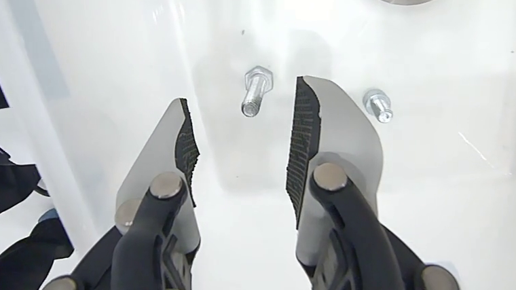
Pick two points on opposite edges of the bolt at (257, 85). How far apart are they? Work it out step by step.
Real size ≈ 2.5 cm
Edges: (254, 115), (260, 66)
Apparent size = √((260 - 254)² + (115 - 66)²) = 49 px
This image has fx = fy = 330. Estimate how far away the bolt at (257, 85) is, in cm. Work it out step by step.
Depth = focal length × real size / apparent size = 330 × 2.5 / 49 = 16.8 cm
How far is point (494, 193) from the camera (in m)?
0.181
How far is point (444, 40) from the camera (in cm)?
15.2
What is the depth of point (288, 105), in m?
0.175
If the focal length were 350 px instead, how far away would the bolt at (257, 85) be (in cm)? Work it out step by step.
Depth = focal length × real size / apparent size = 350 × 2.5 / 49 = 17.9 cm
